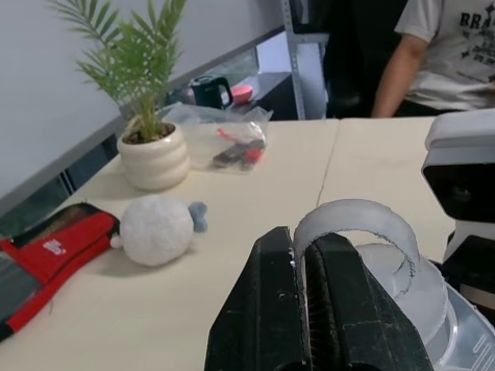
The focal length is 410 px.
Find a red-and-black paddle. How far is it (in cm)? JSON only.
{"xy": [7, 291], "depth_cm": 42.3}
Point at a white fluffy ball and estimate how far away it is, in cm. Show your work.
Position in the image: (155, 231)
Opposite edges: (120, 230), (193, 230)
Size in pixels = 193 - 120 = 73 px
True size: about 7.5 cm
Distance from the camera = focal length * true size / size in pixels = 410 * 7.5 / 73 = 42.1 cm
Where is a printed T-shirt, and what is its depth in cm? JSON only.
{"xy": [488, 31], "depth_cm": 99.1}
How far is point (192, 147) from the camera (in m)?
0.637
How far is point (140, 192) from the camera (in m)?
0.585
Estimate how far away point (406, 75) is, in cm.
106.9
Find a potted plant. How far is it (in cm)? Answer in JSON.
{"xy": [147, 123], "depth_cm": 57.3}
